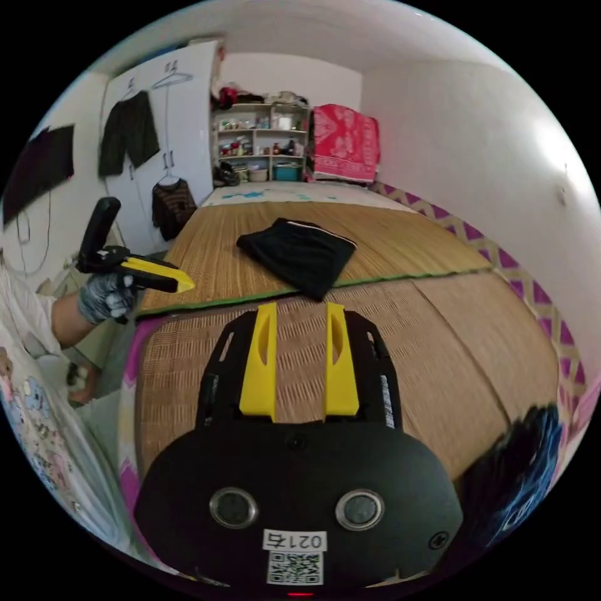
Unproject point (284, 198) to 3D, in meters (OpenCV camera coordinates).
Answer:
(-0.087, -0.772, 1.157)

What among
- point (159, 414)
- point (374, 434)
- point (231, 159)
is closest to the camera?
point (374, 434)

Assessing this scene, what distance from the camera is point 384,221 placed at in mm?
968

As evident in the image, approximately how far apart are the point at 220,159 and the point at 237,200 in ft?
4.227

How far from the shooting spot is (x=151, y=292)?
1.327 ft

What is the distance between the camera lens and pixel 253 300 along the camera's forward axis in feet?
1.352

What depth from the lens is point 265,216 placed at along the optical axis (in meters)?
0.846

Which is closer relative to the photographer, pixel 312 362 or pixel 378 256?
pixel 312 362

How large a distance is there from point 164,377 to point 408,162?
256.8 cm

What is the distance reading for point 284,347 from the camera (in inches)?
13.05

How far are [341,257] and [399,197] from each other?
1.855m

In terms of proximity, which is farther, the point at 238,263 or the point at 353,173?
the point at 353,173

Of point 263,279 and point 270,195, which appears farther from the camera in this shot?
point 270,195

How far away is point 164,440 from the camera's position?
18.9cm

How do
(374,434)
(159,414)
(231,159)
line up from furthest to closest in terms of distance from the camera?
1. (231,159)
2. (159,414)
3. (374,434)

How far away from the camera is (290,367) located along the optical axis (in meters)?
0.305

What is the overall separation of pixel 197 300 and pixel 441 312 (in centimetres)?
68.9

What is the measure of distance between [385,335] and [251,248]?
46.5 cm

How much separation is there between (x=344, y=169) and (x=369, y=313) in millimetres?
2255

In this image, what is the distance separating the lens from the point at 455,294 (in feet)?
1.671

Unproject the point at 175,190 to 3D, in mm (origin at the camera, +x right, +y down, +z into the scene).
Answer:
(-1321, -1253, 1419)

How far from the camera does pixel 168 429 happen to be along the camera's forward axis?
0.666 feet

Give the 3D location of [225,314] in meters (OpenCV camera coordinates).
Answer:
(-0.158, 0.022, 0.377)
